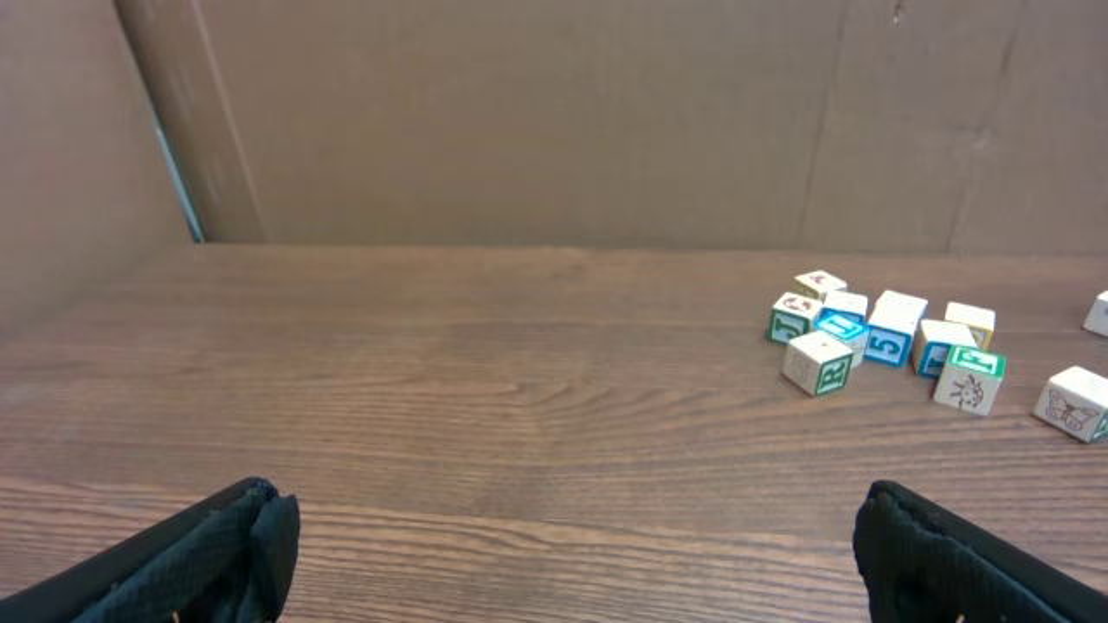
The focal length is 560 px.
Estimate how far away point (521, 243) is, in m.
0.659
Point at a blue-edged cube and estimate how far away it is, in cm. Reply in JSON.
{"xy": [888, 343], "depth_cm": 40.5}
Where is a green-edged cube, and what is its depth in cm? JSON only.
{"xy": [819, 362], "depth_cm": 37.1}
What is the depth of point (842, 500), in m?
0.307
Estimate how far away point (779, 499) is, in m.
0.310
